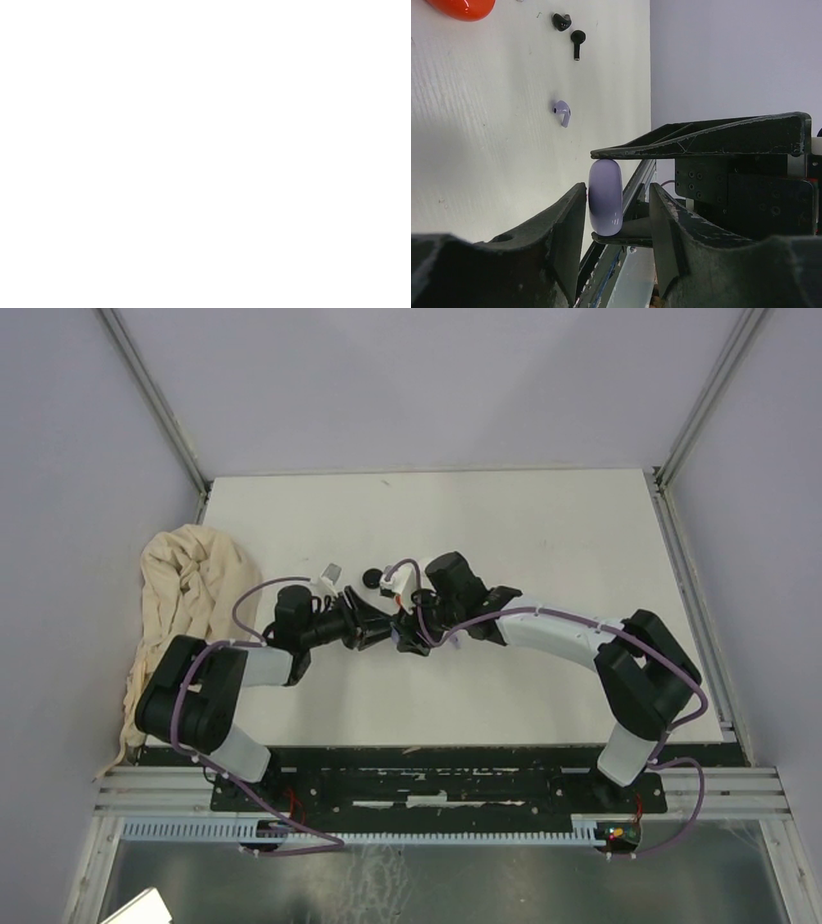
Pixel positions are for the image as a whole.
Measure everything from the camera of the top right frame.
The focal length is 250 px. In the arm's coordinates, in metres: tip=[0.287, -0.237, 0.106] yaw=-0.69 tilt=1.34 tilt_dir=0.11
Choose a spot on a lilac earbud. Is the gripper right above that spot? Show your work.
Lilac earbud: at (562, 108)
Spot straight below the gripper: (615, 185)
Gap right in the image ≈ 0.093 m (as if seen from straight overhead; perspective puts the point's pixel left of the landing spot)
Gap up in the image ≈ 0.055 m
Image right, in the arm's axes = (cos(yaw), sin(yaw)) = (cos(-0.69), sin(-0.69)) = (0.771, -0.637)
Image up, in the arm's axes = (-sin(yaw), cos(yaw)) = (0.637, 0.771)
Move = gap right × image right + gap up × image up = 0.093 × (0.771, -0.637) + 0.055 × (0.637, 0.771) = (0.107, -0.017) m
New position = tip + move = (0.287, -0.237) + (0.107, -0.017) = (0.394, -0.254) m
Distance to move = √(0.107² + (-0.017)²) = 0.108 m
Lined up (within 0.02 m)? 0.108 ≥ 0.02, so no
